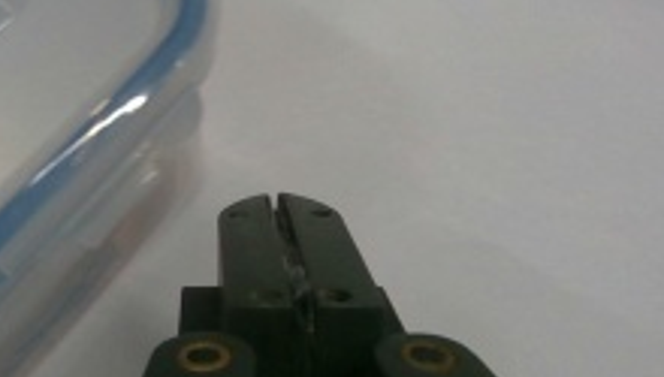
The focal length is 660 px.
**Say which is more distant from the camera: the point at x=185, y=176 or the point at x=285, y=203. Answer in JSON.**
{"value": "point at x=185, y=176"}

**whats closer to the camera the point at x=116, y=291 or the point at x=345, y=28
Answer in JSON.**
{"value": "point at x=116, y=291"}

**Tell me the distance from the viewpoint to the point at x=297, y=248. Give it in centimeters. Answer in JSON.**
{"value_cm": 9.7}

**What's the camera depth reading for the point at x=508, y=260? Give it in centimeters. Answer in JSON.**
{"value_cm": 18.0}

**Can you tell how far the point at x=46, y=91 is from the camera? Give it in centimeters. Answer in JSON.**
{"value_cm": 17.5}

